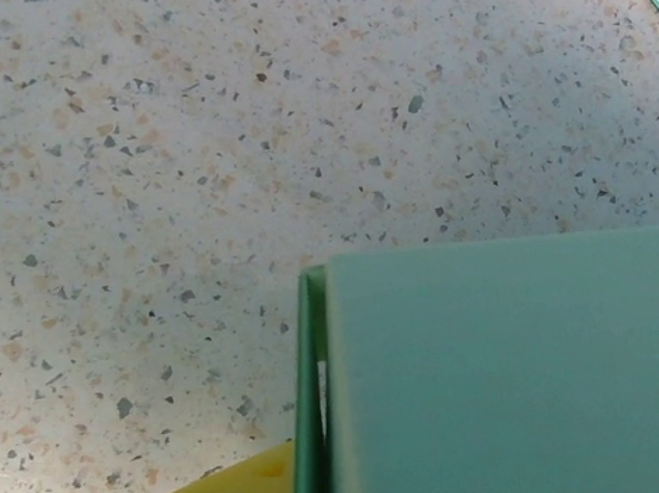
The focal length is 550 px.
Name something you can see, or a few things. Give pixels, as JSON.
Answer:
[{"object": "paper box", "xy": [539, 416]}]

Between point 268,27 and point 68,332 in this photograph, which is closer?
point 68,332

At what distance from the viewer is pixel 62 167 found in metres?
0.125

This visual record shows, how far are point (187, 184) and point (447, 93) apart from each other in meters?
0.074

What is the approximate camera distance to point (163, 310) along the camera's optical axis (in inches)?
4.97

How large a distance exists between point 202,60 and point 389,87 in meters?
0.048

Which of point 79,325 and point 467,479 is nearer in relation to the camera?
point 467,479

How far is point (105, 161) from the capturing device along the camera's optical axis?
0.127 metres

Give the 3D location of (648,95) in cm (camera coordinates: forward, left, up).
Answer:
(16.7, -9.7, 4.6)

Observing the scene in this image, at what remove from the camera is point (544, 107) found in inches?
6.21

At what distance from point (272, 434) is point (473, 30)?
121 millimetres

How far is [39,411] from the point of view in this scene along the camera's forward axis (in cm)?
11.7

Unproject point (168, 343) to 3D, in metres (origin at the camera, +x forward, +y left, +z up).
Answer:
(0.125, 0.037, -0.023)

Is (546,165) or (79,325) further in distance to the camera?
(546,165)

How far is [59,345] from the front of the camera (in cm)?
12.0

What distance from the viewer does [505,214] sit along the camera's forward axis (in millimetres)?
151

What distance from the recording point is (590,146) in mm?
160
